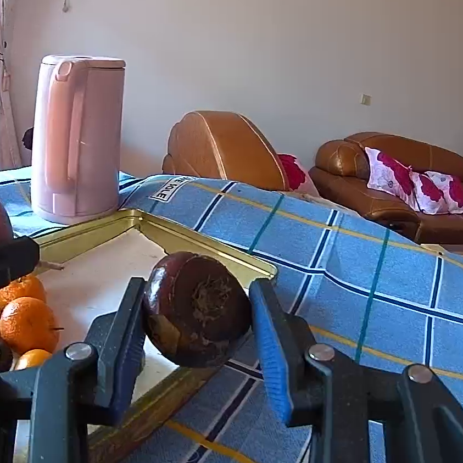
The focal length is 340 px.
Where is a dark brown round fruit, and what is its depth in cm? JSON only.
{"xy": [196, 308], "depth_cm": 10.3}
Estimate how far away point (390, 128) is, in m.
2.679
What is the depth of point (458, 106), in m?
2.668
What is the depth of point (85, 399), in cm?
6.5
